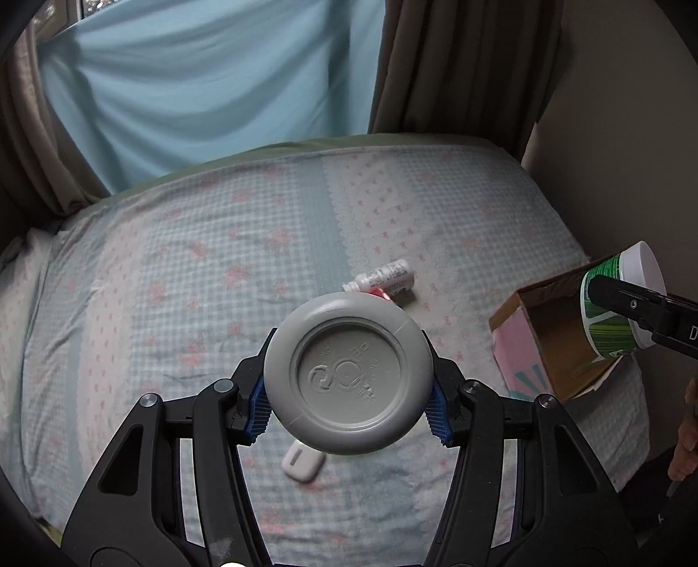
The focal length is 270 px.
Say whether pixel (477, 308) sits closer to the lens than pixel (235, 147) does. Yes
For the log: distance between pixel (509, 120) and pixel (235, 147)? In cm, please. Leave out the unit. 96.2
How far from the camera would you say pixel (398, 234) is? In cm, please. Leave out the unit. 48.7
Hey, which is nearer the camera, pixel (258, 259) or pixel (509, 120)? pixel (258, 259)
